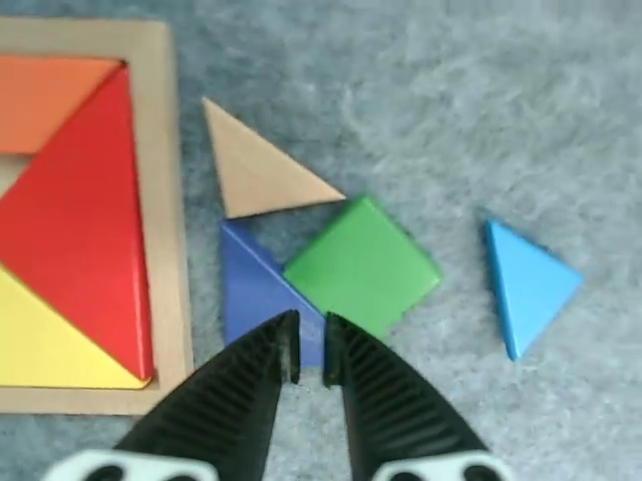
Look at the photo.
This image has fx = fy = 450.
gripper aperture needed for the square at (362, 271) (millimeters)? 35 millimetres
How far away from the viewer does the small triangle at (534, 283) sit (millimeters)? 138 millimetres
